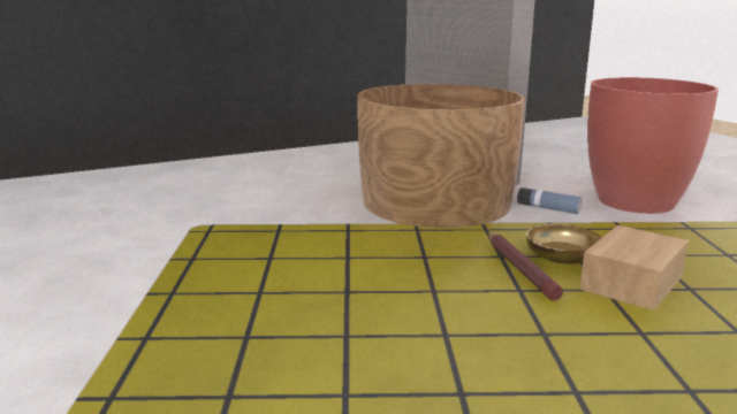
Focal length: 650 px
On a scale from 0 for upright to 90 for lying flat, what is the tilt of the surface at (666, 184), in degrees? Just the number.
16
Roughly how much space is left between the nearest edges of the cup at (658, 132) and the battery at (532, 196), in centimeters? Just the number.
2.5
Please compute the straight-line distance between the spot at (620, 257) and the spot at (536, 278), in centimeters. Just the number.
4.9
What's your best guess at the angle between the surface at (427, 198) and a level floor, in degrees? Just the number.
85
